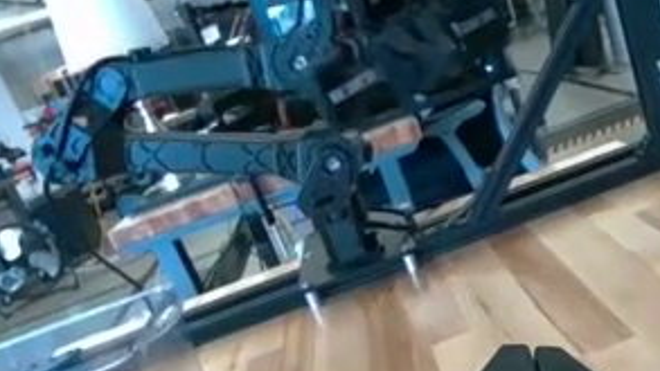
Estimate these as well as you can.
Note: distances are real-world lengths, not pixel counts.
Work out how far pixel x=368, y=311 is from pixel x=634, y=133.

It comes to 0.38 meters.

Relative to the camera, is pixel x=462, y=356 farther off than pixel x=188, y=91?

No

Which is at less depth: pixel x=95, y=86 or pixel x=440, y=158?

Pixel x=95, y=86 is closer to the camera.

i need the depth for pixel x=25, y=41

5.59 meters from the camera.

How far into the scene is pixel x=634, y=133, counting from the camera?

About 0.80 meters from the camera.

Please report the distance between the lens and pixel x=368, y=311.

Around 0.69 meters.

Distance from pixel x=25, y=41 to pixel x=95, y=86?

roughly 5.23 meters

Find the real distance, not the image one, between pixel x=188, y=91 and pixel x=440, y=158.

~1.16 meters

